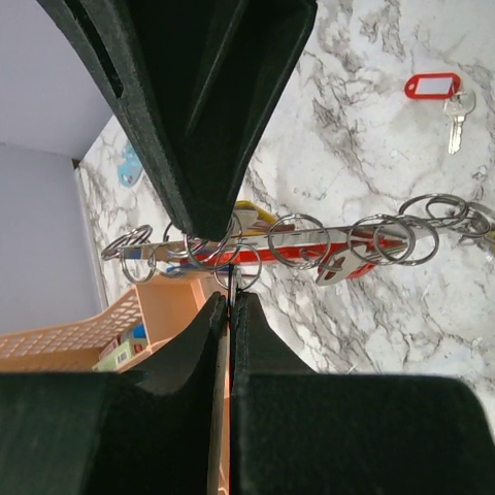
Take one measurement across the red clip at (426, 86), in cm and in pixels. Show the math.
True size: about 4.7 cm
Edges: (405, 86), (460, 86)
Apparent size = 460 - 405 = 55 px
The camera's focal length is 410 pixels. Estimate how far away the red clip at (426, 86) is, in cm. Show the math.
Depth = focal length * true size / apparent size = 410 * 4.7 / 55 = 35.0 cm
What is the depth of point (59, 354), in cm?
63.3
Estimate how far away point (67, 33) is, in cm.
11.6
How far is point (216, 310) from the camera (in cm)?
12.0
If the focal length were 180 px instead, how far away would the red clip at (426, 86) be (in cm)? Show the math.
Depth = focal length * true size / apparent size = 180 * 4.7 / 55 = 15.4 cm
